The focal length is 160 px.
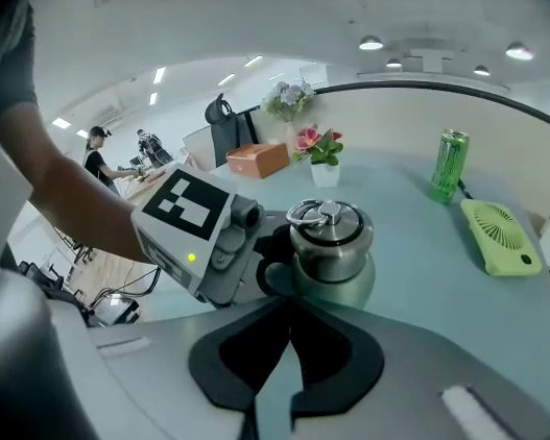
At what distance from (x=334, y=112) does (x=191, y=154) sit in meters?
2.197

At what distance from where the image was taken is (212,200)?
0.126 meters

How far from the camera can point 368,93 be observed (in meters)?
0.417

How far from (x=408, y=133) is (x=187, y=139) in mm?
2433

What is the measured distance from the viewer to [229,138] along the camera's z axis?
3.115 feet

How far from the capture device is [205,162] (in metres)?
1.911

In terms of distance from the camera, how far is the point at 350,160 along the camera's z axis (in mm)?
485

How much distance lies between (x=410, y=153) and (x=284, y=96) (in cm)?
55.4

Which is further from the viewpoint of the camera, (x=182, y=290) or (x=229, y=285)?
(x=182, y=290)

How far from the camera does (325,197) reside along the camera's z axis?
0.347 meters

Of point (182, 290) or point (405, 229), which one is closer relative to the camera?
point (405, 229)

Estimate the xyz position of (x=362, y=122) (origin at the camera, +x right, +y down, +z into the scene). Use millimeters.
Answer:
(336, -388, 502)

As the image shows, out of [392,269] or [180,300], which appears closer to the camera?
[392,269]

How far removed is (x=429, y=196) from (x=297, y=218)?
36.0cm

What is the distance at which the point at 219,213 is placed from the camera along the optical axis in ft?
0.407

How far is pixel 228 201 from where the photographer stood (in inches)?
5.27

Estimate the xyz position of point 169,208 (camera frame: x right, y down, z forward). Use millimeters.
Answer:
(-76, -9, 104)

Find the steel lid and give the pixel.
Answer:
(328, 234)

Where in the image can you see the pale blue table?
(459, 302)
